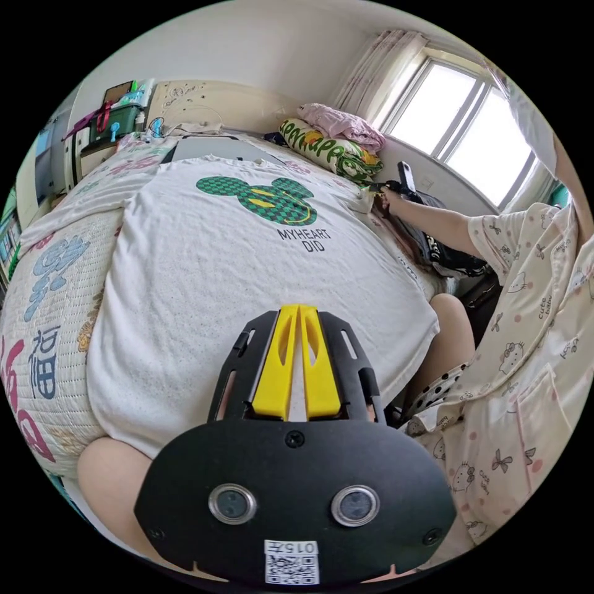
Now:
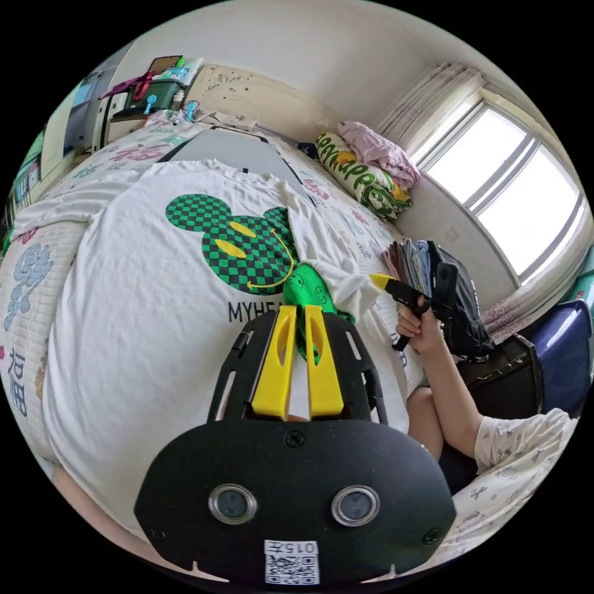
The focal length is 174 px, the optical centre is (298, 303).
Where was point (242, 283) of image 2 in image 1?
[280, 219]
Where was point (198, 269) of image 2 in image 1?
[246, 214]
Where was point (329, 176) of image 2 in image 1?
[301, 156]
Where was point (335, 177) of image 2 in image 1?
[307, 157]
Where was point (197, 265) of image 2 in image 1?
[243, 212]
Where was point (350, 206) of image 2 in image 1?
[330, 177]
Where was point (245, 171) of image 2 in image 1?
[240, 159]
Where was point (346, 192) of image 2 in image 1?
[321, 167]
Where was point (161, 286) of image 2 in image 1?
[222, 224]
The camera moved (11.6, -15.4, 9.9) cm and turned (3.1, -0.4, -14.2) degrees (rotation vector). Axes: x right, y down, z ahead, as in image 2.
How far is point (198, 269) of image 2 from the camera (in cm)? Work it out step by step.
Same point in image 1: (246, 214)
Lens distortion: too large to triangulate
Estimated depth ≈ 29.2 cm
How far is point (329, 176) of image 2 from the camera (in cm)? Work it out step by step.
Same point in image 1: (301, 156)
Lens distortion: too large to triangulate
Estimated depth ≈ 154.8 cm
